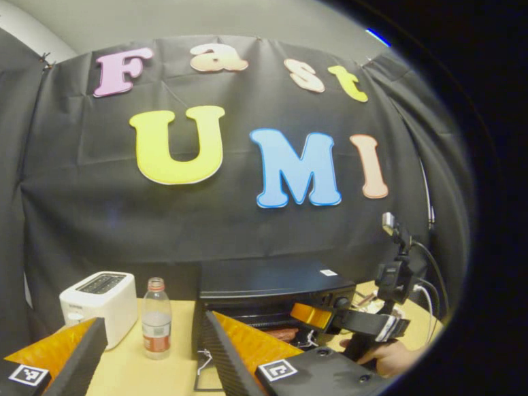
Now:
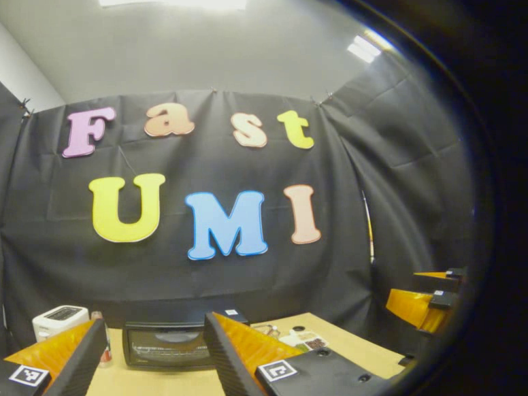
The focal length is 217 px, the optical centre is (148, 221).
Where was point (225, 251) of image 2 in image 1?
[298, 199]
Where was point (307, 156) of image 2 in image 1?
[364, 109]
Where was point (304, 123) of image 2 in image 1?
[354, 79]
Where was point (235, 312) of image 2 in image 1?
[329, 272]
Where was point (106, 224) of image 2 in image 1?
[154, 163]
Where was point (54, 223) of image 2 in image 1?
[88, 169]
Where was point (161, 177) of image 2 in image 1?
[220, 110]
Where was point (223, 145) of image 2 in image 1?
[281, 85]
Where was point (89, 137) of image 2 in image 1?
[125, 75]
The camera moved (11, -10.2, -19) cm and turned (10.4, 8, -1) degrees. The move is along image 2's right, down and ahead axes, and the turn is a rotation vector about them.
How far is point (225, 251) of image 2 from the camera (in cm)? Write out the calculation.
Match in image 1: (298, 199)
Lens distortion: too large to triangulate
Estimated depth ≈ 90.4 cm
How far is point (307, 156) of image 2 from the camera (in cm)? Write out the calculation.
Match in image 1: (364, 109)
Lens distortion: too large to triangulate
Estimated depth ≈ 96.3 cm
